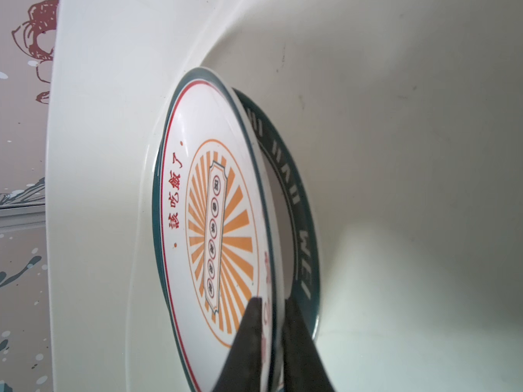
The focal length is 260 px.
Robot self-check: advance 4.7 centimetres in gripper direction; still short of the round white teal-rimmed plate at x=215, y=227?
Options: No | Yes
Yes
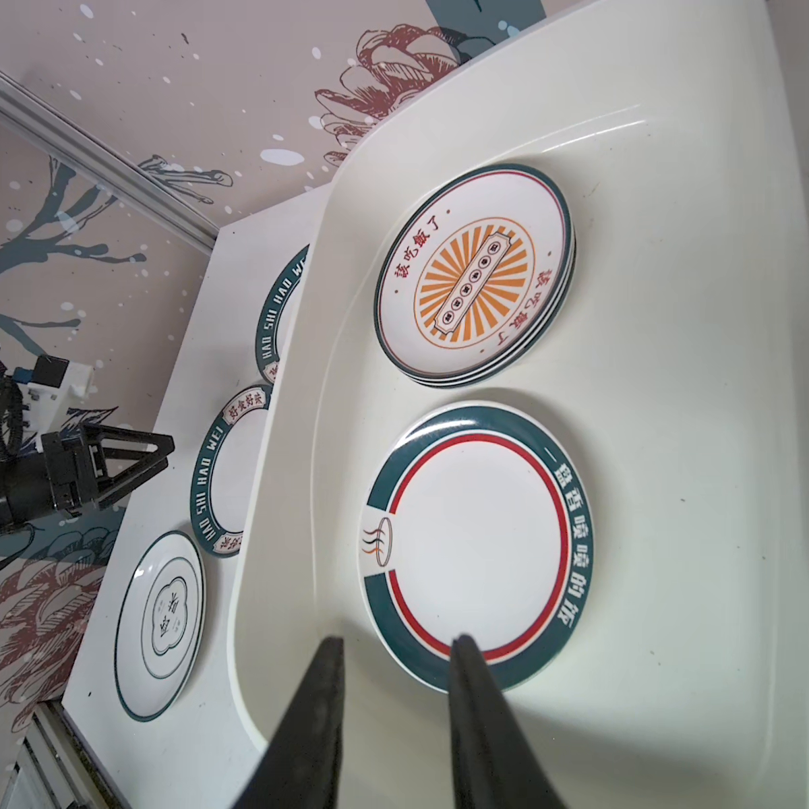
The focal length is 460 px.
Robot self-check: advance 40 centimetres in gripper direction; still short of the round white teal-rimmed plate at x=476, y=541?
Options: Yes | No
No
